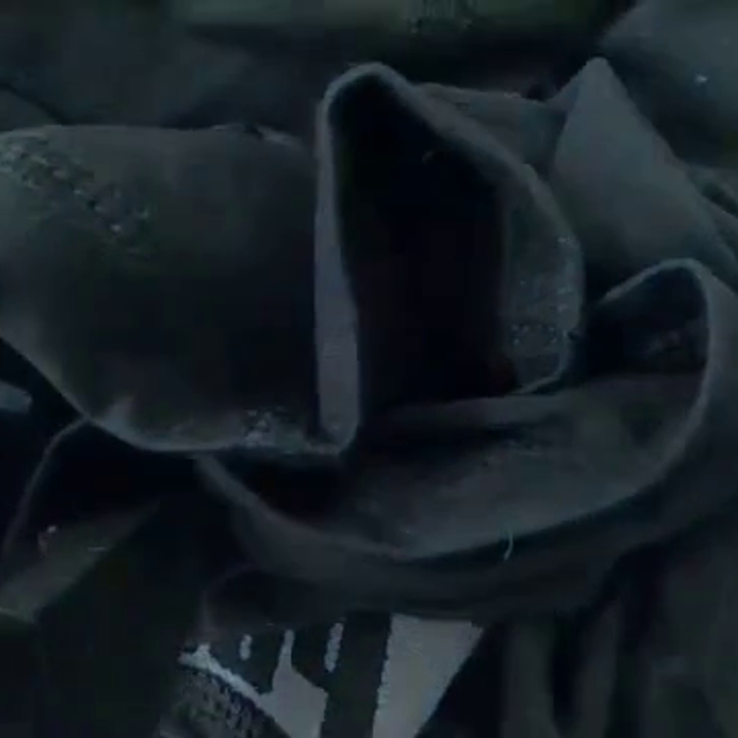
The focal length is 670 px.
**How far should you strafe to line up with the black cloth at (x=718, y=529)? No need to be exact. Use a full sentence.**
To line the gripper up with the black cloth at (x=718, y=529), it needs to move 4 cm to the right.

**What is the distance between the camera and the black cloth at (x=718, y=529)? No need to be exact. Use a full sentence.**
The picture puts the black cloth at (x=718, y=529) at a depth of 8 cm.

